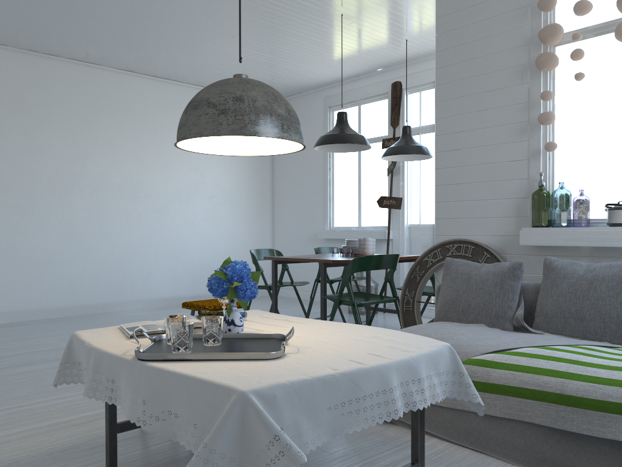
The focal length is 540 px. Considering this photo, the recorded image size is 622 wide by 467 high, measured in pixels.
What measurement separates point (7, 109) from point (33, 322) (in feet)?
9.38

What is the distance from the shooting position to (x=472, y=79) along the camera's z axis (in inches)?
178

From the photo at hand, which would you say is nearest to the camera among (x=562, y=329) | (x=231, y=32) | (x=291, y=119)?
(x=291, y=119)

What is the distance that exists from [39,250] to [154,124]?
2610mm

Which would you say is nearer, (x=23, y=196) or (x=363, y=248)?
(x=363, y=248)

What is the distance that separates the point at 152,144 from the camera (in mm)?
8568

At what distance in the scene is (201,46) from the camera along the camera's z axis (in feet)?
23.6

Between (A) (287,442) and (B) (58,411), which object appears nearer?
(A) (287,442)

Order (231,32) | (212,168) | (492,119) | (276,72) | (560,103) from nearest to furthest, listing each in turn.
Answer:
(560,103), (492,119), (231,32), (276,72), (212,168)

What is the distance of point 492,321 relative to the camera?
144 inches

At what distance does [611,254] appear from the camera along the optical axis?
3.76m

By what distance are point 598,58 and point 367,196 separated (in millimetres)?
4894

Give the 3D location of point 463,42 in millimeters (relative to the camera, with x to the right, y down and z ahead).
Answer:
(1298, -1707, 4578)

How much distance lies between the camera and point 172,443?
3.05 m

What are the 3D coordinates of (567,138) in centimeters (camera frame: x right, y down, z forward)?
(192, -78, 403)

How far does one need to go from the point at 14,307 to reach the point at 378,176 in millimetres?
5522

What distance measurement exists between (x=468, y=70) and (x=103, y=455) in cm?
393

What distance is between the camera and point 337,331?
8.53ft

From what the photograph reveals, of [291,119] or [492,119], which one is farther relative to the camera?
[492,119]

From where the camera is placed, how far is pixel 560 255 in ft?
13.2

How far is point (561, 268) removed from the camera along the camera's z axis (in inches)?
140

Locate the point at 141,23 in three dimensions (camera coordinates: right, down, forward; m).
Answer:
(-2.00, -2.60, 6.38)

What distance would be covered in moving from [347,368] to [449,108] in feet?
11.1
